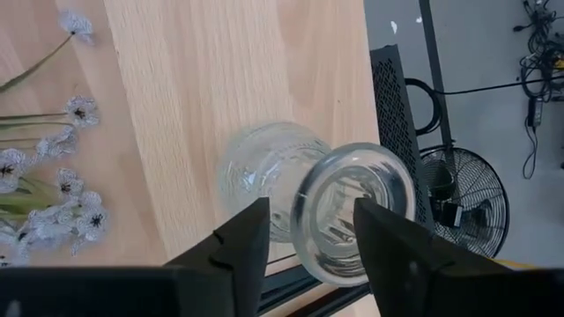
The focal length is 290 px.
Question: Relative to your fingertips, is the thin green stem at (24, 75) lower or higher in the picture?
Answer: In the picture, the thin green stem at (24, 75) appears higher than the fingertips.

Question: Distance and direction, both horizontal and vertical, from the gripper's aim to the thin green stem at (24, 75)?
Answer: The end effector points straight at the thin green stem at (24, 75) after shifting 26.9 cm to the left and 3.6 cm up.

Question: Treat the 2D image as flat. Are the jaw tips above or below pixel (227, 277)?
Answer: In the 2D image, the jaw tips are above pixel (227, 277).

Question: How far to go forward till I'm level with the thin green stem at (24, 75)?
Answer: In the pointing direction, the distance still to close between the jaws and the thin green stem at (24, 75) is 19.7 cm.

